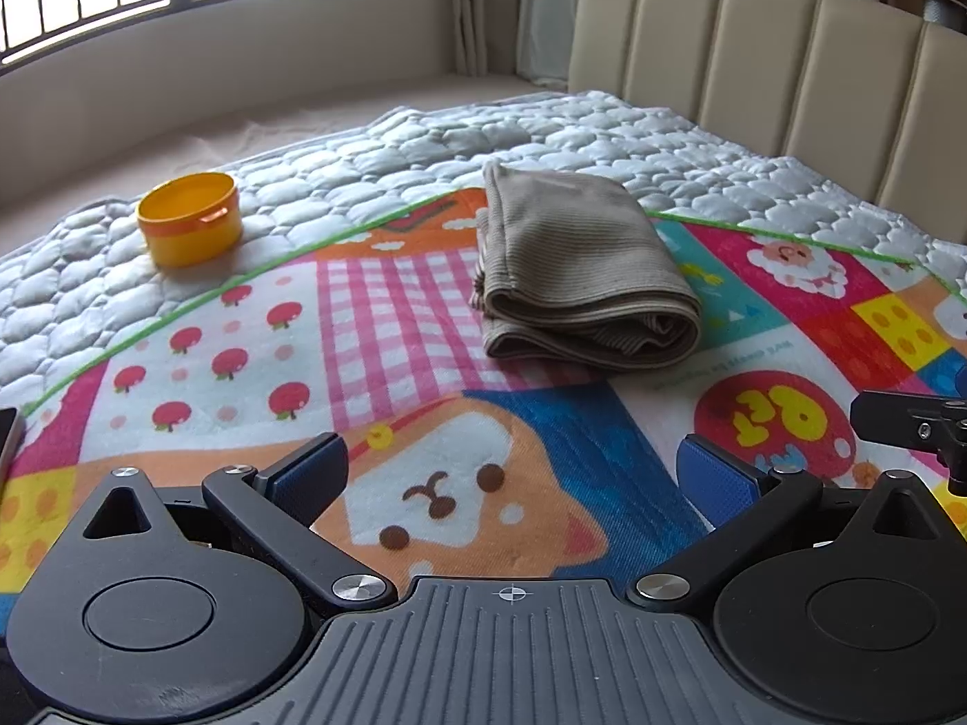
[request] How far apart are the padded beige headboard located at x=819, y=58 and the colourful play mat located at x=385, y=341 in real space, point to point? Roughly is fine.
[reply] About 785 millimeters apart.
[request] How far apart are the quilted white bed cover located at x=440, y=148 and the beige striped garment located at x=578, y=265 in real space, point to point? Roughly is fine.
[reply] About 410 millimeters apart.
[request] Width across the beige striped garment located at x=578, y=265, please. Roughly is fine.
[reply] 148 millimeters, roughly.
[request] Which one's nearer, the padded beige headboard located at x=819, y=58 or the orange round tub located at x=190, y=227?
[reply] It's the orange round tub.
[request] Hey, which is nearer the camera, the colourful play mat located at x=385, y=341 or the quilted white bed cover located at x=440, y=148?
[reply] The closer one is the colourful play mat.
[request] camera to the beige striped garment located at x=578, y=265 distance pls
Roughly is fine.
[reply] Close to 370 millimeters.
